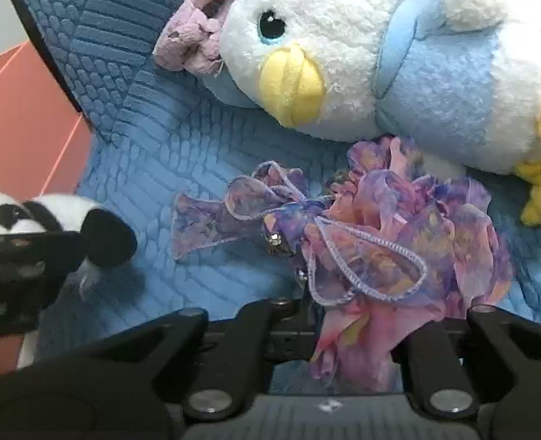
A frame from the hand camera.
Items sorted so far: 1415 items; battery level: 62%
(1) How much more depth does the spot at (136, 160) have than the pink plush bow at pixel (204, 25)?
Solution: The spot at (136, 160) is farther from the camera than the pink plush bow at pixel (204, 25) by 6.5 centimeters.
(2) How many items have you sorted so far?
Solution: 1415 items
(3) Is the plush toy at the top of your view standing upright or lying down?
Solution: Lying down
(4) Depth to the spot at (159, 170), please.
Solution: Relative to the camera, the spot at (159, 170) sits at a depth of 28.2 centimeters.
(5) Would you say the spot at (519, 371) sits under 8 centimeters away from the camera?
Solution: Yes
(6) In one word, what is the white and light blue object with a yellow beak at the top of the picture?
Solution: Plushie
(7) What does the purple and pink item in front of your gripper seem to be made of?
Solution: It seems to be made of thin, sheer fabric with a cord tied around it.
